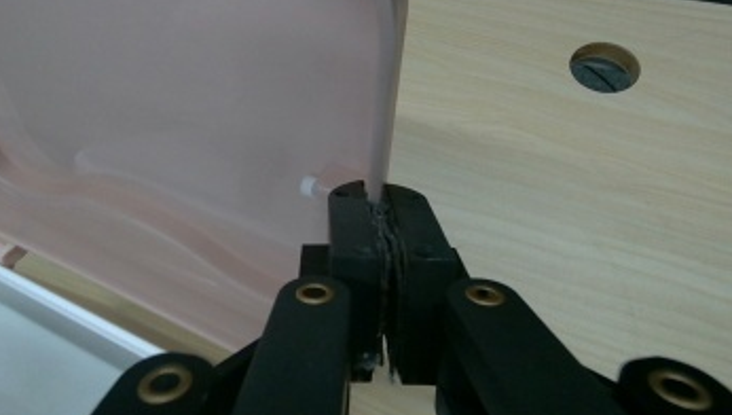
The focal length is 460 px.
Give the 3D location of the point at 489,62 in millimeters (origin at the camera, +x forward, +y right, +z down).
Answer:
(375, 99, -117)

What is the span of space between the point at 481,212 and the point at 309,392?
28.4cm

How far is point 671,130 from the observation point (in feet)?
1.10

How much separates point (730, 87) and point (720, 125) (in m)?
0.04

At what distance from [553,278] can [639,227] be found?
0.219 feet

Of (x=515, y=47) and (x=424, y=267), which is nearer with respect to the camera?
(x=424, y=267)

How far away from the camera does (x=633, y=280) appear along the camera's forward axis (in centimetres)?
29.7

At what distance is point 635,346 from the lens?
28.2cm

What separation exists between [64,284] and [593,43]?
0.45 meters

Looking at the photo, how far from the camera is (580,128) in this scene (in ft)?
1.12

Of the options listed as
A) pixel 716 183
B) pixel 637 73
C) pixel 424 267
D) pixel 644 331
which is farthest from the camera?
pixel 637 73

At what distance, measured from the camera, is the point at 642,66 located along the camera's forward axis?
1.177 feet

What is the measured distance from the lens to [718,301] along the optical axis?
288mm

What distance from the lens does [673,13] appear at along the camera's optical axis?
37.5 centimetres

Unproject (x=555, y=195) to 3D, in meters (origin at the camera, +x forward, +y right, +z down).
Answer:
(0.324, 0.129, -0.008)

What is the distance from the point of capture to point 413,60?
1.258ft
